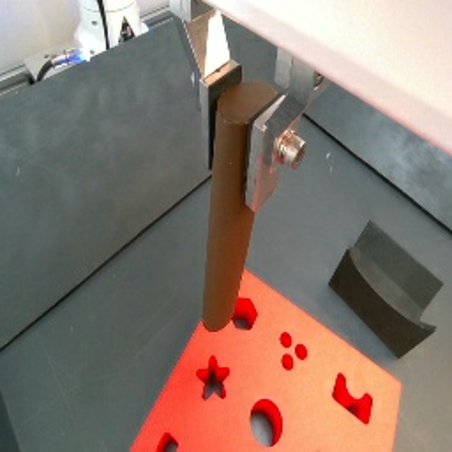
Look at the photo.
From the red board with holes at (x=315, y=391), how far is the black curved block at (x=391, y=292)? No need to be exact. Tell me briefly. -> Approximately 8 in.
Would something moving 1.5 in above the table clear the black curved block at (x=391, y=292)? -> No.
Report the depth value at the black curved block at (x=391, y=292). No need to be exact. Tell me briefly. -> 17 in from the camera.
